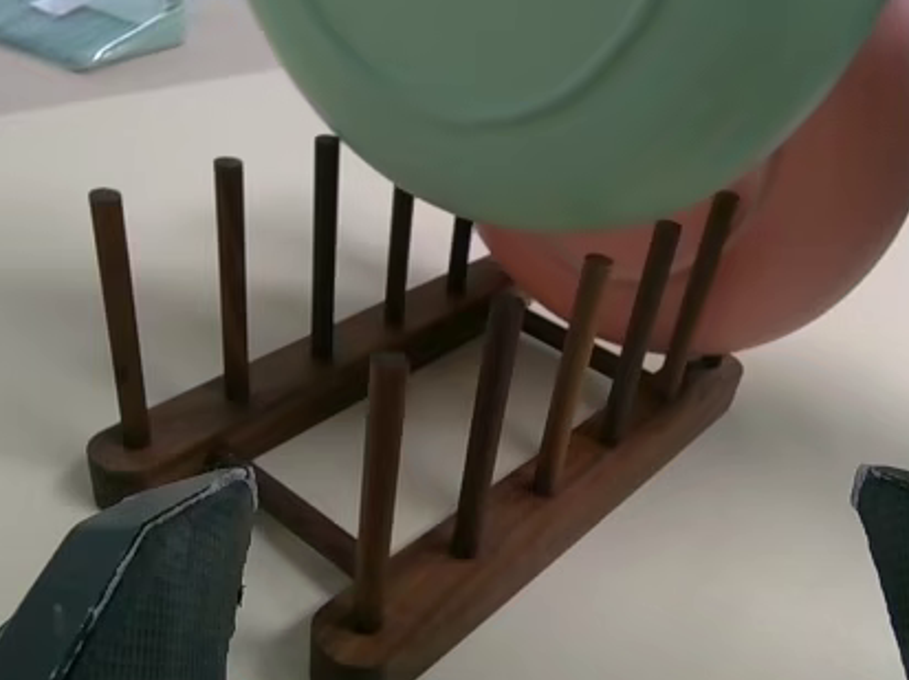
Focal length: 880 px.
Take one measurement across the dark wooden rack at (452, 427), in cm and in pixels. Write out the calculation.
Physical size ≈ 20.1 cm
Endpoints: (115, 424), (703, 430)
Size in pixels = √((703 - 115)² + (430 - 424)²) = 588 px
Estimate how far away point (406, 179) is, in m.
0.255
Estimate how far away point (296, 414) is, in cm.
28.8
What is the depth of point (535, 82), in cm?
21.2
